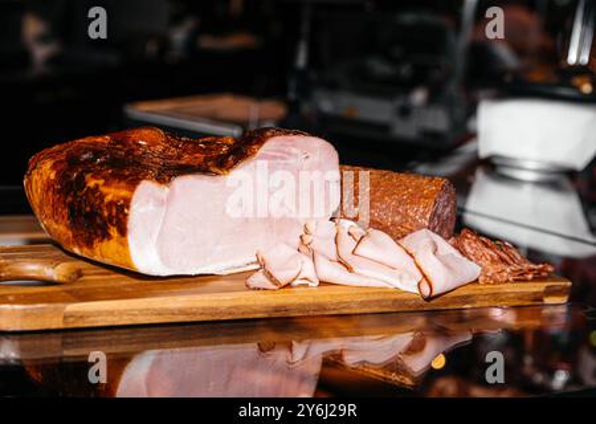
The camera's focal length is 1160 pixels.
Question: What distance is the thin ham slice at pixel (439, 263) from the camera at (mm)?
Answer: The thin ham slice at pixel (439, 263) sits about 1016 mm away.

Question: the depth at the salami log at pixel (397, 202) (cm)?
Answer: The camera is 111.7 cm from the salami log at pixel (397, 202).

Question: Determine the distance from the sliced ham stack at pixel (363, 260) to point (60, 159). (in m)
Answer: 0.288 m

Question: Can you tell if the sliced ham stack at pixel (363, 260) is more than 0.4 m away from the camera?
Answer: Yes

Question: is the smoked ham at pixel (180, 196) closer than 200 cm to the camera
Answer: Yes

